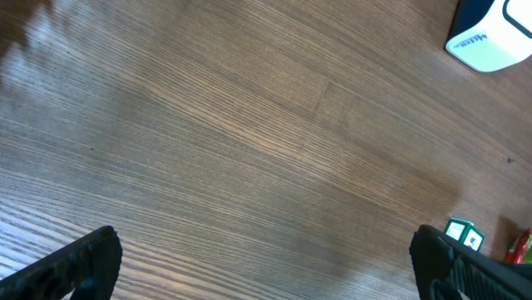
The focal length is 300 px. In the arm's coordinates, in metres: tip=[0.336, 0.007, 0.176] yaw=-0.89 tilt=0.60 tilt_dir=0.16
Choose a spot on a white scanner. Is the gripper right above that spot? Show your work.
White scanner: at (507, 5)
Spot straight below the gripper: (200, 184)
Offset right in the image: about 0.325 m
Offset up in the image: about 0.196 m
Image right, in the arm's axes = (cos(yaw), sin(yaw)) = (cos(-0.89), sin(-0.89)) = (0.629, -0.777)
Image up, in the arm's axes = (-sin(yaw), cos(yaw)) = (0.777, 0.629)
Move = offset right * image right + offset up * image up = 0.325 * (0.629, -0.777) + 0.196 * (0.777, 0.629) = (0.357, -0.129) m
Target = tip + move = (0.336, 0.007) + (0.357, -0.129) = (0.693, -0.122) m
Length of the move = sqrt(0.357^2 + (-0.129)^2) = 0.380 m
Lined up (within 0.02 m)? 0.380 >= 0.02, so no
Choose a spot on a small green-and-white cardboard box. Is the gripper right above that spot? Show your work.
Small green-and-white cardboard box: at (462, 232)
Spot straight below the gripper: (200, 184)
Offset right in the image: about 0.324 m
Offset up in the image: about -0.068 m
Image right, in the arm's axes = (cos(yaw), sin(yaw)) = (cos(-0.89), sin(-0.89)) = (0.629, -0.777)
Image up, in the arm's axes = (-sin(yaw), cos(yaw)) = (0.777, 0.629)
Move = offset right * image right + offset up * image up = 0.324 * (0.629, -0.777) + (-0.068) * (0.777, 0.629) = (0.151, -0.295) m
Target = tip + move = (0.336, 0.007) + (0.151, -0.295) = (0.487, -0.288) m
Length of the move = sqrt(0.151^2 + (-0.295)^2) = 0.331 m
Lined up (within 0.02 m)? 0.331 >= 0.02, so no
